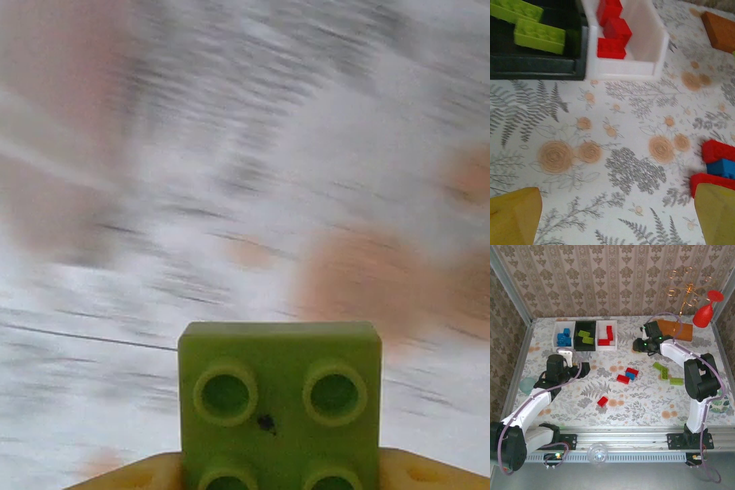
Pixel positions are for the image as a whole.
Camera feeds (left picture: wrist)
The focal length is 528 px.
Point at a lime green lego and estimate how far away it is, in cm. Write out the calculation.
Pixel: (281, 459)
Edge pixels: (182, 461), (377, 461)
Size in pixels = 377 - 182 = 195 px
Physical size ≈ 3.1 cm
Distance = focal length · physical size / size in pixels = 528 · 3.1 / 195 = 8.4 cm
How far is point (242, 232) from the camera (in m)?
0.197
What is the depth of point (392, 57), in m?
0.185
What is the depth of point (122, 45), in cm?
22.2
